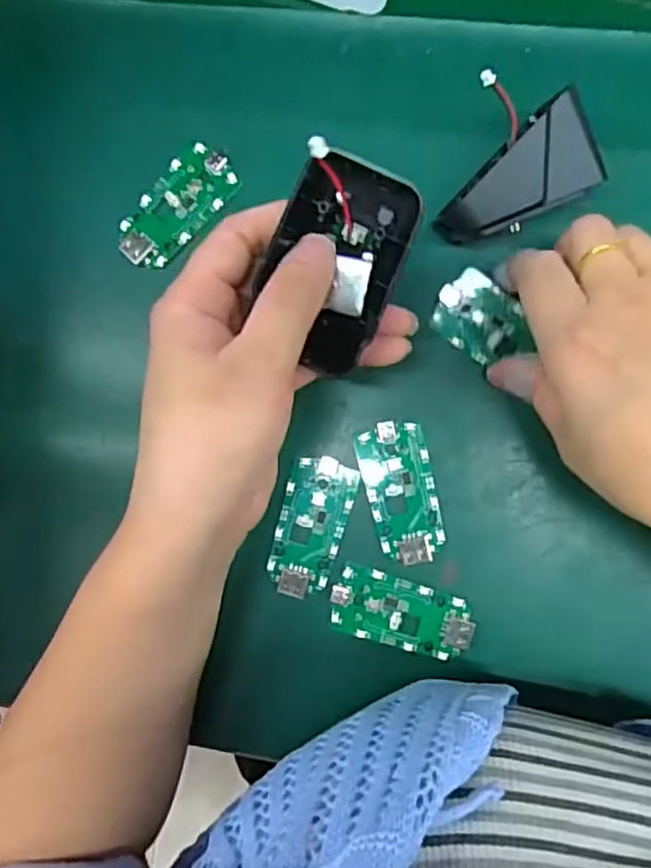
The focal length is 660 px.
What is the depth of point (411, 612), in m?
0.296
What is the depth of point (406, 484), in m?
0.297
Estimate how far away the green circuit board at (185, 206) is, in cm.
31.3
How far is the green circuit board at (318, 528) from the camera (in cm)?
30.3
